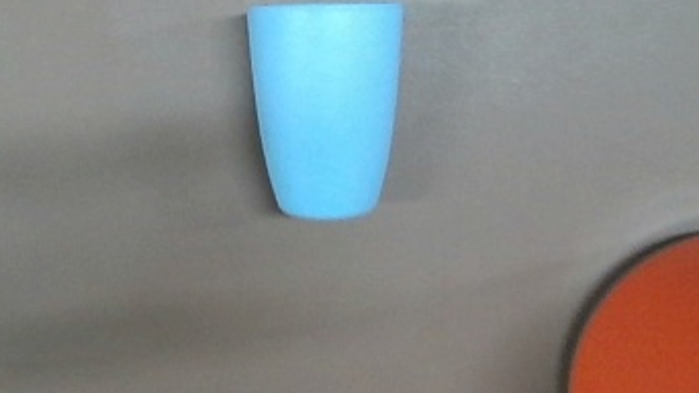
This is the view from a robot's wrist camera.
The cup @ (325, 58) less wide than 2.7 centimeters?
No

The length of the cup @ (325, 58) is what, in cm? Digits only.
10.6

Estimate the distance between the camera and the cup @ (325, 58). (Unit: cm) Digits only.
36.4

